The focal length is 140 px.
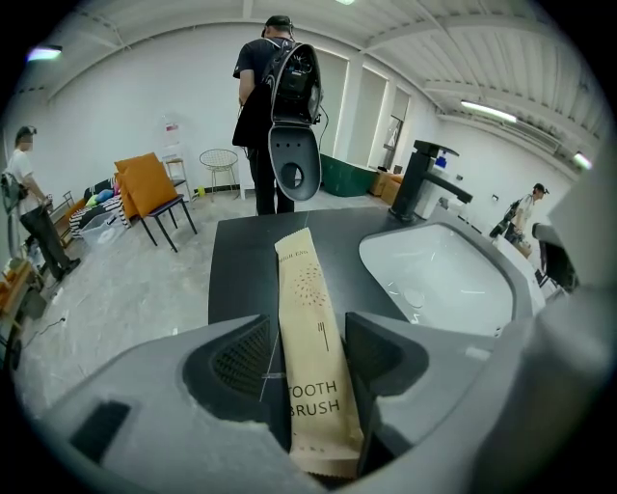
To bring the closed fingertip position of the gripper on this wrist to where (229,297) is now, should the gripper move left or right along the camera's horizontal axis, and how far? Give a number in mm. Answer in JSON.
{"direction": "left", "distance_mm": 88}

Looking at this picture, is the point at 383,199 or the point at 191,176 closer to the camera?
the point at 191,176

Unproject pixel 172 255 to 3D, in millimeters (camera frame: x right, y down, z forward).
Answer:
(-1261, 113, 1059)

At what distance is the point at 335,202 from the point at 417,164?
7.096 ft

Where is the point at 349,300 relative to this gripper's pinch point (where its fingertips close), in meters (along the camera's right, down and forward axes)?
(0.038, 0.010, 0.042)

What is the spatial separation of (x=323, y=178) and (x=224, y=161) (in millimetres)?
1681

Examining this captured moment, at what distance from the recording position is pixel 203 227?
1.428 m

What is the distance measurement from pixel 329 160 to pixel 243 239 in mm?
2354

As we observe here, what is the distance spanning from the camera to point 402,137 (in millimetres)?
2874

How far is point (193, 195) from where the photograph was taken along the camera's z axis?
6.420ft

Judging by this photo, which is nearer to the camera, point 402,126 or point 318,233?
point 318,233

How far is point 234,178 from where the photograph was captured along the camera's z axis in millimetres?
2149

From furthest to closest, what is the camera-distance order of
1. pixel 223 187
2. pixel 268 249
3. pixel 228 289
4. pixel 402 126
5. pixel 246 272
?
pixel 402 126
pixel 223 187
pixel 268 249
pixel 246 272
pixel 228 289

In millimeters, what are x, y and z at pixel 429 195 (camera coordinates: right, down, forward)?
(317, -125, 306)

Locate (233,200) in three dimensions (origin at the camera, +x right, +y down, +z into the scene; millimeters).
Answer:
(-1101, -637, 1978)

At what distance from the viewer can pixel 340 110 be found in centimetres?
213.5

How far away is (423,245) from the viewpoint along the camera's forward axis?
27.5cm

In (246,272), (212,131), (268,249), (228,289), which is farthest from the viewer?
(212,131)

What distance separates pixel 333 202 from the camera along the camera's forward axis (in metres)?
2.314

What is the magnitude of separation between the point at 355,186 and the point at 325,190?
0.562 m

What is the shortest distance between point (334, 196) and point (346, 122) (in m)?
1.506

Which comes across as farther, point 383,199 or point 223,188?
point 383,199

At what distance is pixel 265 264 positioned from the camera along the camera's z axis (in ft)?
0.571

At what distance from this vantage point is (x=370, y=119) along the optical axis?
2428mm

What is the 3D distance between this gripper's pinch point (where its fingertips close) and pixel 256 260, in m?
0.105

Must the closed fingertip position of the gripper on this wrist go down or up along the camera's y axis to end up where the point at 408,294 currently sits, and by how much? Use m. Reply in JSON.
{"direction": "down", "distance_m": 0.023}

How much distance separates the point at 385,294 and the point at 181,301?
1.203 meters
